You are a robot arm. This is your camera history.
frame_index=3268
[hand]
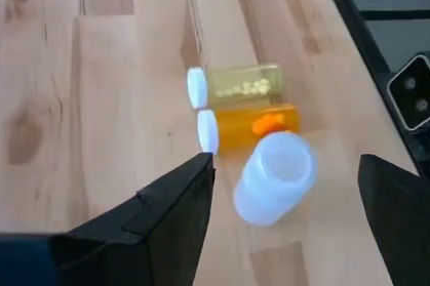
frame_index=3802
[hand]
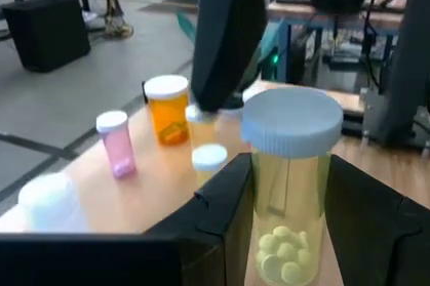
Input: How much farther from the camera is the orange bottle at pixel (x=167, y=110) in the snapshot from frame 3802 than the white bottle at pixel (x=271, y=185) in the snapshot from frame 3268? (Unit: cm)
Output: 20.0 cm
